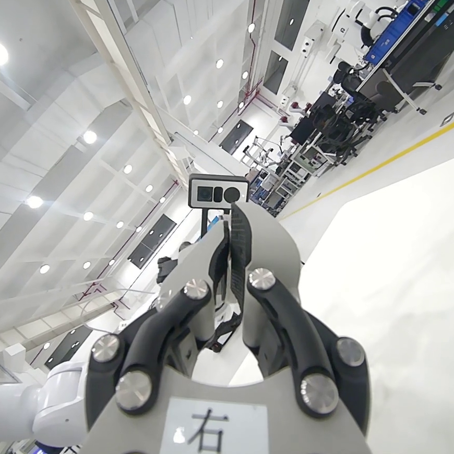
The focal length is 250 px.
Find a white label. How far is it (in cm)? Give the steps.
Pixel: (202, 431)
Edges: (164, 428), (268, 438)
Apparent span = sqrt((268 - 164)^2 + (438 - 428)^2) = 104 px
True span ≈ 2.2 cm
Distance = focal length * true span / apparent span = 250 * 2.2 / 104 = 5.3 cm
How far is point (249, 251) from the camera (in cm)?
10.0
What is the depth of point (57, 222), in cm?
465.3
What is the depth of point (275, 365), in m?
0.078
